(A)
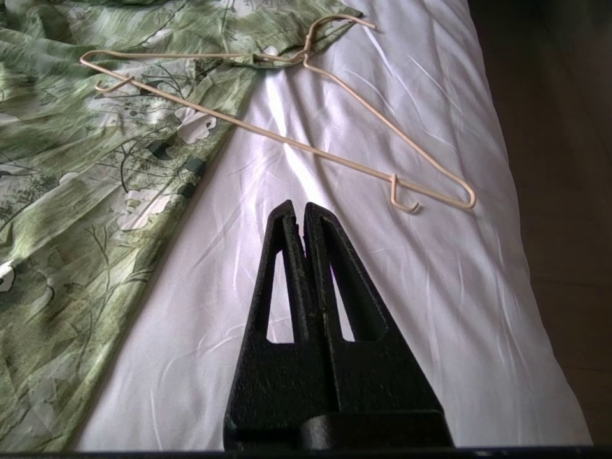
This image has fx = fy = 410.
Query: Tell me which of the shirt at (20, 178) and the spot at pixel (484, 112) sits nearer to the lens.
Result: The shirt at (20, 178) is nearer the lens.
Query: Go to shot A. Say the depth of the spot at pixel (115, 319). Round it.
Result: 27 centimeters.
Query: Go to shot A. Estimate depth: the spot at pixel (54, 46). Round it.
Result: Roughly 41 centimeters from the viewpoint.
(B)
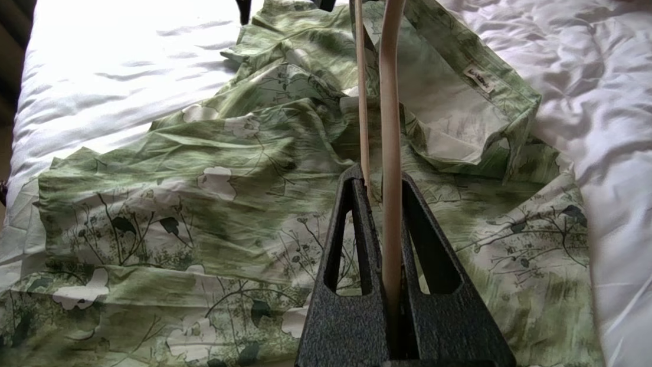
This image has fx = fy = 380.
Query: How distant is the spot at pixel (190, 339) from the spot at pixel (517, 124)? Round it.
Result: About 40 centimeters.
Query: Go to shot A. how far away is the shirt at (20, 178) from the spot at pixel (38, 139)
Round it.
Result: Best guess: 5 centimeters.
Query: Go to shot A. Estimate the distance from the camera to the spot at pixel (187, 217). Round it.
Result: Roughly 32 centimeters.
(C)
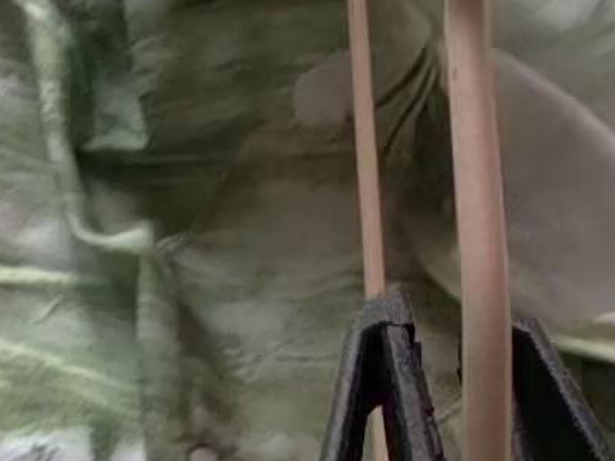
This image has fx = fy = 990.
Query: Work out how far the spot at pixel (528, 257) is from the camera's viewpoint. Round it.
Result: About 25 centimeters from the camera.
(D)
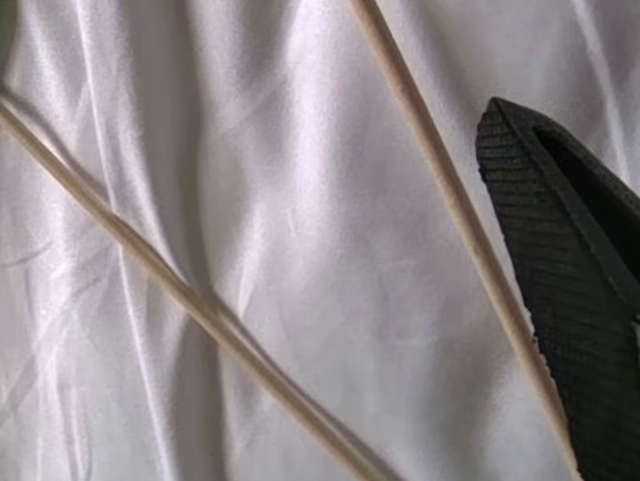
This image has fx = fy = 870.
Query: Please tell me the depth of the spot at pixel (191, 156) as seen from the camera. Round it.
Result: I'd estimate 20 centimeters.
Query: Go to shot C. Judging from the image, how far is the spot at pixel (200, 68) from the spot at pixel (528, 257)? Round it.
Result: Best guess: 11 centimeters.
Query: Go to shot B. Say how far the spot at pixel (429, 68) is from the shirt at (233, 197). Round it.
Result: Best guess: 33 centimeters.
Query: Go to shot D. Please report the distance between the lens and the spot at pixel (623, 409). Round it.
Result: 9 centimeters or so.
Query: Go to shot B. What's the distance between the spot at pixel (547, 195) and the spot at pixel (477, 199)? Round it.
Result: I'd say 7 centimeters.
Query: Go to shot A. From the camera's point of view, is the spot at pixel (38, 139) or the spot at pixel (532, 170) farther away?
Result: The spot at pixel (532, 170) lies farther out.
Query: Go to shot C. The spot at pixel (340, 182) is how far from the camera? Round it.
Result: That's 28 centimeters.
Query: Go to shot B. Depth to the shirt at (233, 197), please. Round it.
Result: Roughly 43 centimeters.
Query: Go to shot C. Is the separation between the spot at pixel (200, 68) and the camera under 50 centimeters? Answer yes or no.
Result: yes
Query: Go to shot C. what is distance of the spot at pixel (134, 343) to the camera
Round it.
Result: Somewhere near 26 centimeters.
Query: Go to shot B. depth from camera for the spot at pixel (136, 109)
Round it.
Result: Around 55 centimeters.
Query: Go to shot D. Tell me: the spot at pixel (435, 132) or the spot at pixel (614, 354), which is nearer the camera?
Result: It looks like the spot at pixel (614, 354) is nearer.
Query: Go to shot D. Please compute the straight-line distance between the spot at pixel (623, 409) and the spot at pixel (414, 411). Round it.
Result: roughly 11 centimeters
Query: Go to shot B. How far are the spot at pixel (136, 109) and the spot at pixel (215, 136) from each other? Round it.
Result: 15 centimeters
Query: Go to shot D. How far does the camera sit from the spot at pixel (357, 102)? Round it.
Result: 17 centimeters, roughly.
